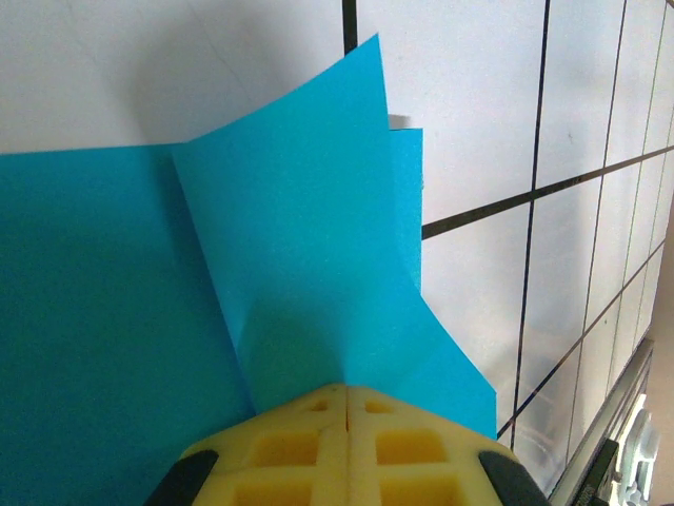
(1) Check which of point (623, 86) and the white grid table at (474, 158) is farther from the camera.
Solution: Point (623, 86).
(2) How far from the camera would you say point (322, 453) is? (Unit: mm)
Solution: 64 mm.
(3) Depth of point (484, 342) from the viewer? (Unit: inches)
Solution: 6.0 in.
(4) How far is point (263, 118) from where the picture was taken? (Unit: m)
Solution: 0.069 m.
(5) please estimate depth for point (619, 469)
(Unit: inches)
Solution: 17.0 in.
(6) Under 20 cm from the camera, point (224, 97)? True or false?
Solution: True.
